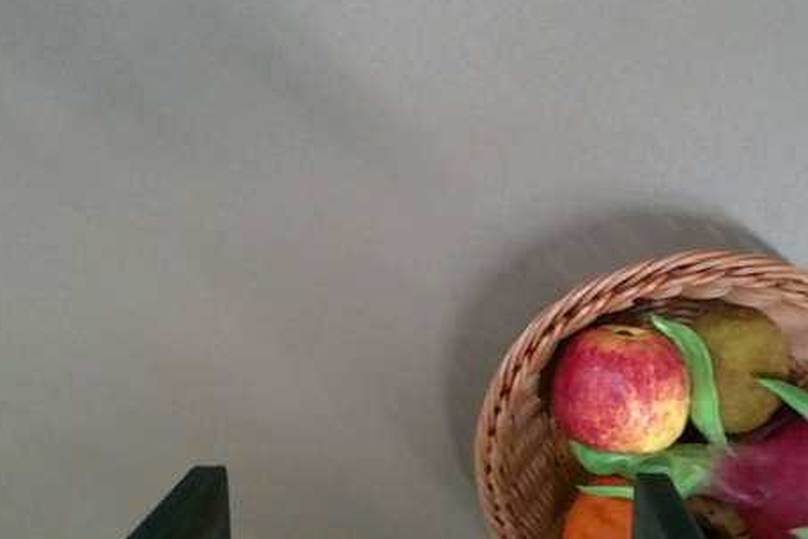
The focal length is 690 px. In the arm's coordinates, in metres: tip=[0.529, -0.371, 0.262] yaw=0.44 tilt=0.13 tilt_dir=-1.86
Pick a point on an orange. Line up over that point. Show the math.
Orange: at (598, 523)
Spot straight below the gripper: (495, 274)
Offset right in the image ≈ 0.060 m
Offset up in the image ≈ -0.129 m
Image right, in the arm's axes = (cos(yaw), sin(yaw)) = (cos(0.44), sin(0.44)) = (0.905, 0.426)
Image up, in the arm's axes = (-sin(yaw), cos(yaw)) = (-0.426, 0.905)
Move = offset right * image right + offset up * image up = 0.060 * (0.905, 0.426) + (-0.129) * (-0.426, 0.905) = (0.109, -0.091) m
Target = tip + move = (0.529, -0.371) + (0.109, -0.091) = (0.638, -0.462) m
Length of the move = sqrt(0.109^2 + (-0.091)^2) = 0.142 m
Lined up before moving (within 0.02 m)? 0.142 >= 0.02, so no
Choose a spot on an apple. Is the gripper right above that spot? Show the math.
Apple: at (621, 382)
Spot straight below the gripper: (495, 274)
Offset right in the image ≈ 0.068 m
Offset up in the image ≈ -0.038 m
Image right, in the arm's axes = (cos(yaw), sin(yaw)) = (cos(0.44), sin(0.44)) = (0.905, 0.426)
Image up, in the arm's axes = (-sin(yaw), cos(yaw)) = (-0.426, 0.905)
Move = offset right * image right + offset up * image up = 0.068 * (0.905, 0.426) + (-0.038) * (-0.426, 0.905) = (0.078, -0.005) m
Target = tip + move = (0.529, -0.371) + (0.078, -0.005) = (0.607, -0.376) m
Length of the move = sqrt(0.078^2 + (-0.005)^2) = 0.078 m
Lined up (within 0.02 m)? 0.078 >= 0.02, so no
